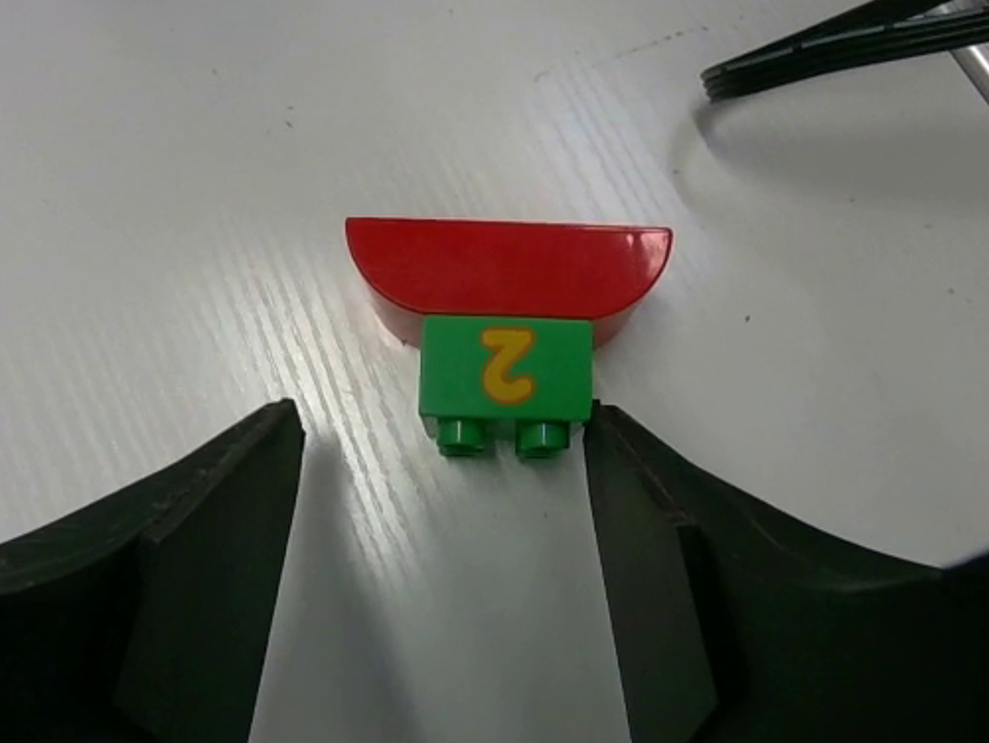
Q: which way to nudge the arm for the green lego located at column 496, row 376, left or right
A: Right.
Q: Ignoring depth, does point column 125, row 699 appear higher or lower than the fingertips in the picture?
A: Lower.
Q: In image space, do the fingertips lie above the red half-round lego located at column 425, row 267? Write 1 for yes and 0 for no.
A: 0.
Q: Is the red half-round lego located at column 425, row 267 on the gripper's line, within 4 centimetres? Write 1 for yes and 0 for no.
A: 1
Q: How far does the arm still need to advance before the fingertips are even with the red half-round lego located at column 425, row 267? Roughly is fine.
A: 2 centimetres.
